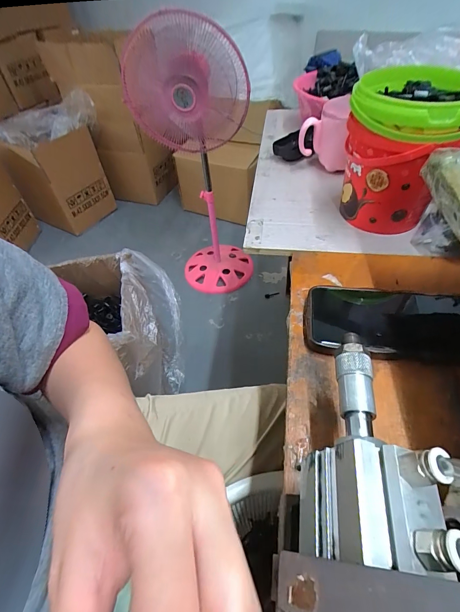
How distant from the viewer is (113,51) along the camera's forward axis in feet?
4.276

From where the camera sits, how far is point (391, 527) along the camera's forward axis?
0.140 metres

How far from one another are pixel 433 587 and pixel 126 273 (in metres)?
0.773

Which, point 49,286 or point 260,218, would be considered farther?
point 260,218

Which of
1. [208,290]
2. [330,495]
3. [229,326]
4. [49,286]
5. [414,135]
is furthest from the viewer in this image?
[208,290]

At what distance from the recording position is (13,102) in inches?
70.18

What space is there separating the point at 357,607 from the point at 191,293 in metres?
1.253

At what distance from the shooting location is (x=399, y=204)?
37.8 cm

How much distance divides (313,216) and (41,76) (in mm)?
2080

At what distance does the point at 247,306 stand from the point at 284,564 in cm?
115.7

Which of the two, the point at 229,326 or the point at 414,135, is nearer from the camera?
the point at 414,135

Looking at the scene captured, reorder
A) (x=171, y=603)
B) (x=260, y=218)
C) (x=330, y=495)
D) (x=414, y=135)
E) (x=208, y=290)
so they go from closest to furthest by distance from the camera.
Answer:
(x=171, y=603), (x=330, y=495), (x=414, y=135), (x=260, y=218), (x=208, y=290)

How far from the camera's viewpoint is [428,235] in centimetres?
38.8

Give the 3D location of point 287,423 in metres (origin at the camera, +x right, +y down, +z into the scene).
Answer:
(0.048, 0.099, 0.266)

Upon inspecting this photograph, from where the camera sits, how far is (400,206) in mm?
380

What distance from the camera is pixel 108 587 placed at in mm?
107

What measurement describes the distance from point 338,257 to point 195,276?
104.1 cm

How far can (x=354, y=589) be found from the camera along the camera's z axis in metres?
0.123

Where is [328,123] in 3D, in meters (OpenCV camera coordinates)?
(0.143, -0.268, 0.462)

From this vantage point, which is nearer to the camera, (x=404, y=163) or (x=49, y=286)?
(x=49, y=286)

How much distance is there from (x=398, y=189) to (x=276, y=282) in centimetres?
99.6

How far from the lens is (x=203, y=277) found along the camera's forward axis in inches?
54.23

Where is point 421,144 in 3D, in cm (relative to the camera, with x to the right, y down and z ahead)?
(19.0, -16.0, 31.3)
